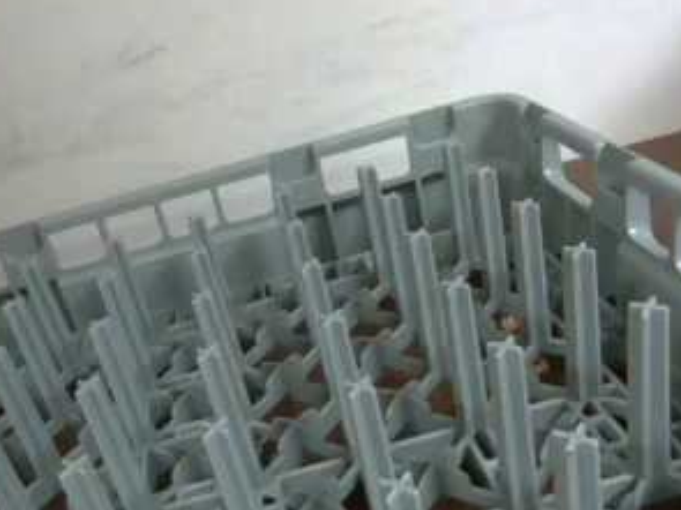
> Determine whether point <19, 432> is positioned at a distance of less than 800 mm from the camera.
yes
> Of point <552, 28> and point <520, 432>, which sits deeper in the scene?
point <552, 28>
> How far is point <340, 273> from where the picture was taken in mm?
516 mm
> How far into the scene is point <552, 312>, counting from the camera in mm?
427 mm
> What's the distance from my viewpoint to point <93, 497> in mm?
258 mm
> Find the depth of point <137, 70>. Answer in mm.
569 mm
